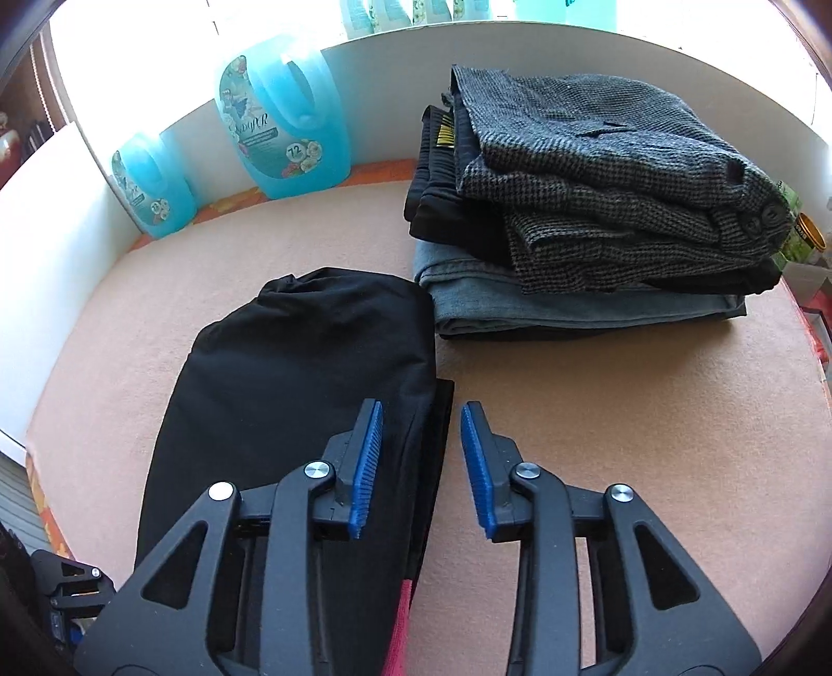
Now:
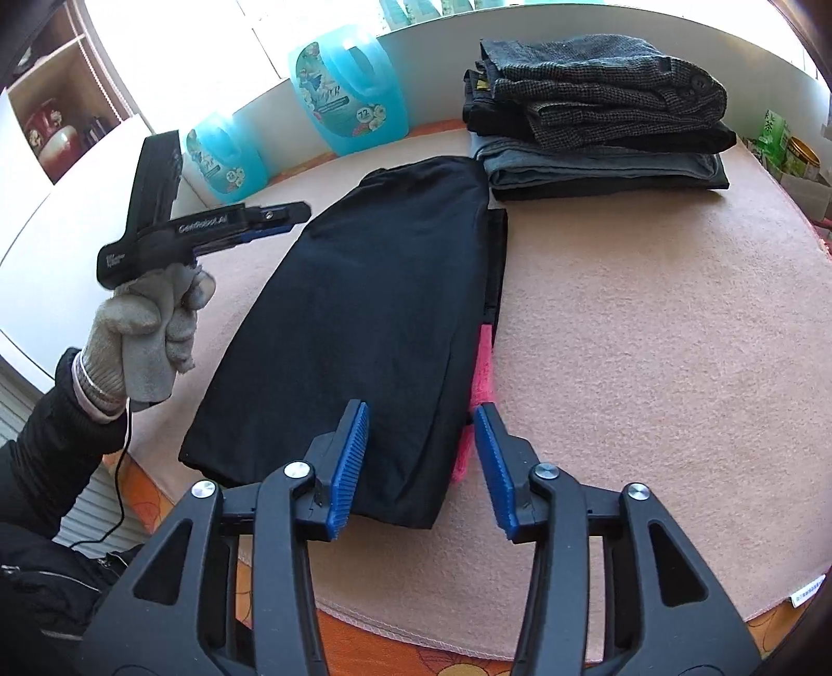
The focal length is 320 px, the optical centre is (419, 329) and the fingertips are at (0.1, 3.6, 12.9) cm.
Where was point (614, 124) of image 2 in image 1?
[642, 266]
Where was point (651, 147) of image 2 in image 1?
[674, 288]
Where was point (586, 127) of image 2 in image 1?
[599, 267]
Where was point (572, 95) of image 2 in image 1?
[592, 214]
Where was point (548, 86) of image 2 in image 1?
[556, 193]
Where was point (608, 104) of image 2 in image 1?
[642, 232]
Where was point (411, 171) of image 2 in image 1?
[324, 305]
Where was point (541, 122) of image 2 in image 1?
[531, 257]
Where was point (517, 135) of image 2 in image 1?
[484, 254]
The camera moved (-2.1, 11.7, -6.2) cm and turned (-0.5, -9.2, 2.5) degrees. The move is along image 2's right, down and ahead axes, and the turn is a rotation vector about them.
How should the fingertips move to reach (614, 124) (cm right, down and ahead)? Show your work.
In image 1: (642, 266)
Lens distortion: too large to triangulate
Depth ≈ 17.1 cm
Right of the camera ≈ 14.9 cm
Down from the camera ≈ -15.6 cm
From the fingertips = (right, down, depth) − fingertips = (14.9, -15.6, 17.1) − (0.1, 3.6, 12.9) = (14.8, -19.2, 4.2) cm
If I closed now, would that point be between the fingertips? no
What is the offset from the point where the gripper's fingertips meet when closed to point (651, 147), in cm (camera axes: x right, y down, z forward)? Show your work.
In image 1: (674, 288)
Lens distortion: too large to triangulate
Depth ≈ 17.7 cm
Right of the camera ≈ 19.0 cm
Down from the camera ≈ -15.0 cm
From the fingertips = (right, down, depth) − fingertips = (19.0, -15.0, 17.7) − (0.1, 3.6, 12.9) = (18.9, -18.6, 4.8) cm
If I closed now, would that point be between the fingertips? no
